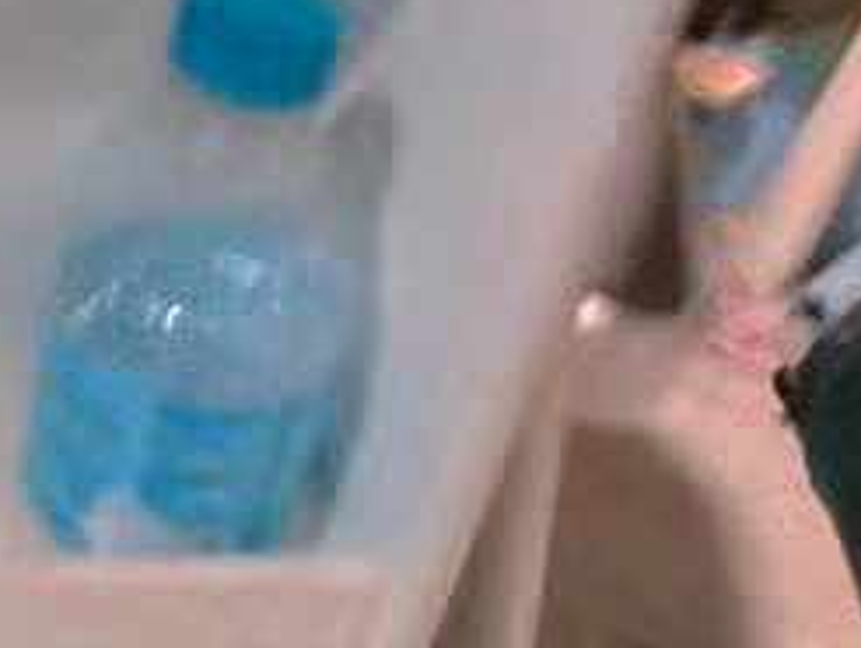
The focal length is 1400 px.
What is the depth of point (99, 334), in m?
0.244
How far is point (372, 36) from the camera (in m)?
0.251
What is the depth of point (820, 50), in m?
1.226
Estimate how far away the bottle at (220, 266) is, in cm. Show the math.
Physical size ~ 5.4 cm
Edge pixels: (66, 244), (368, 287)
Size in pixels = sqrt((368 - 66)**2 + (287 - 244)**2) = 305 px
Distance = focal length * physical size / size in pixels = 1400 * 5.4 / 305 = 24.8 cm
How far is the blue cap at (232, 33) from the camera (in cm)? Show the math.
Physical size ~ 2.6 cm
Edge pixels: (176, 22), (337, 55)
Size in pixels = sqrt((337 - 176)**2 + (55 - 22)**2) = 164 px
Distance = focal length * physical size / size in pixels = 1400 * 2.6 / 164 = 22.2 cm
